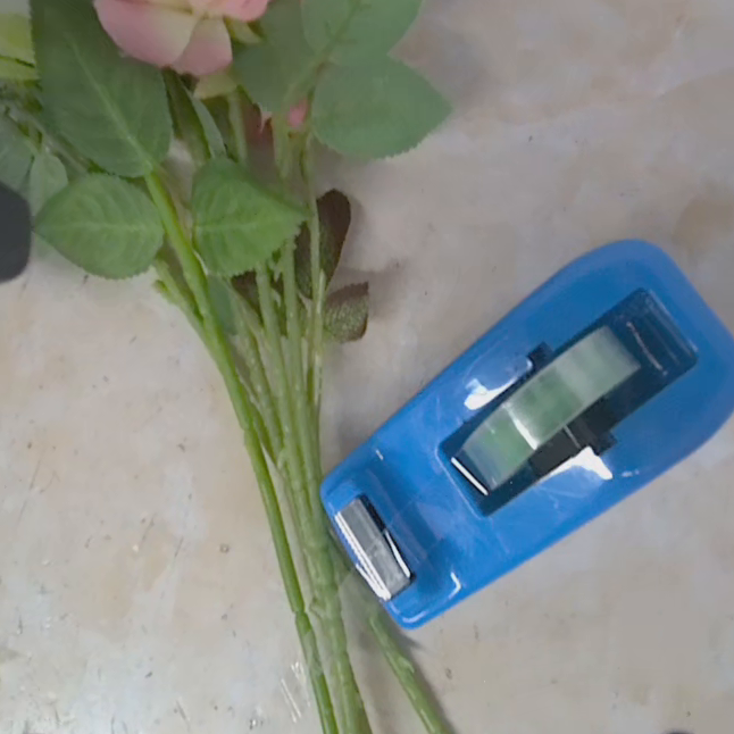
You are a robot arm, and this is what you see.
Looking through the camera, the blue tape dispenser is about 187 millimeters away.
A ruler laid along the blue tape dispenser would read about 112 millimeters.
